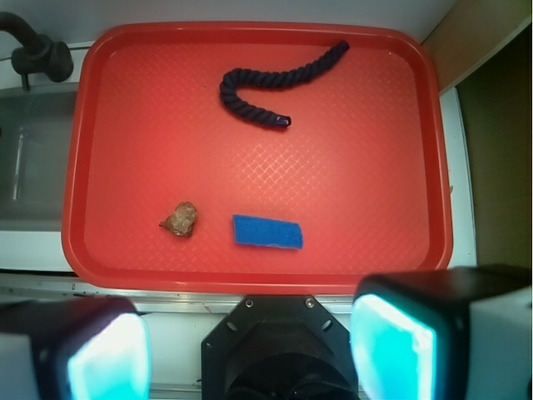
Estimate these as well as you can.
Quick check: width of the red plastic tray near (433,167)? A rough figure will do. 0.41m
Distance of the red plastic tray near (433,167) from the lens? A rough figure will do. 0.30m
